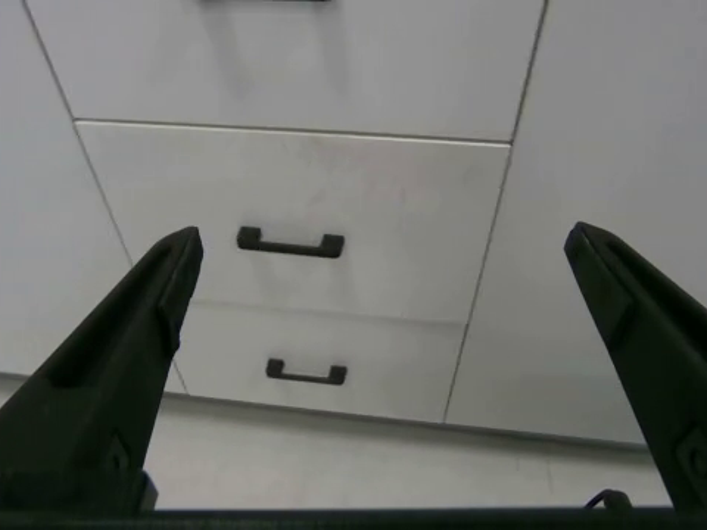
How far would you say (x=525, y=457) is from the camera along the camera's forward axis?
71.2cm

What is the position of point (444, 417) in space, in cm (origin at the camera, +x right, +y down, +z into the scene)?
(11.9, 20.1, 63.4)

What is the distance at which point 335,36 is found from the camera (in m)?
0.33

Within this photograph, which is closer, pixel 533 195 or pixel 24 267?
pixel 533 195

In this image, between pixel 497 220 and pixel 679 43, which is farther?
pixel 497 220

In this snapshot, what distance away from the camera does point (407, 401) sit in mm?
622

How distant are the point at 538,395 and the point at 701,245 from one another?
255 millimetres

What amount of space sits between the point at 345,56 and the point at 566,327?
340 mm

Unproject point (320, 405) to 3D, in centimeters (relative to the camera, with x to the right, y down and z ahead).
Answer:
(-4.5, 19.2, 65.8)

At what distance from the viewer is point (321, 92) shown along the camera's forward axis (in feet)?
1.18

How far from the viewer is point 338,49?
33.7 cm

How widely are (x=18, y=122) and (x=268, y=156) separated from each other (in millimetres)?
231

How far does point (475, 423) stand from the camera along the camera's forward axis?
0.63 m

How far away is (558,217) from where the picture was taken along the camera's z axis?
1.315 ft

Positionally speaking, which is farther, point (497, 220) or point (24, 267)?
point (24, 267)

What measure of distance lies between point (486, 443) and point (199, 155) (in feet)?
1.92

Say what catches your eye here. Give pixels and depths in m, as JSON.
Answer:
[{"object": "drawers", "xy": [296, 184], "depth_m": 0.420}]

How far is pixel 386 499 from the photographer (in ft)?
2.23
